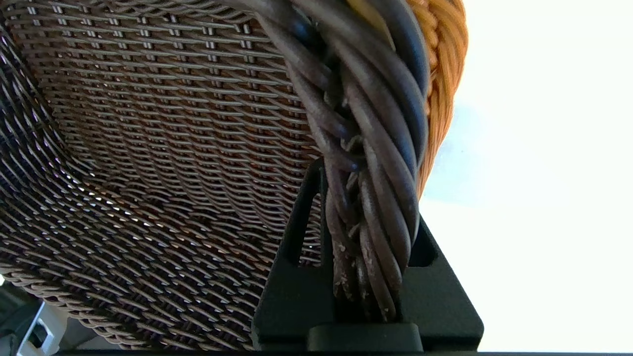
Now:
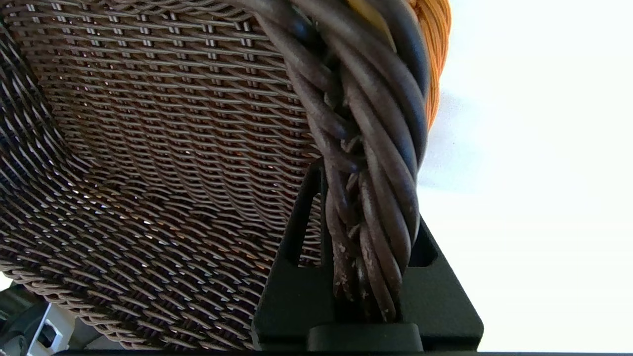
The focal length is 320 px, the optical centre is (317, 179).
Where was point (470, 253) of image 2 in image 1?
[469, 255]
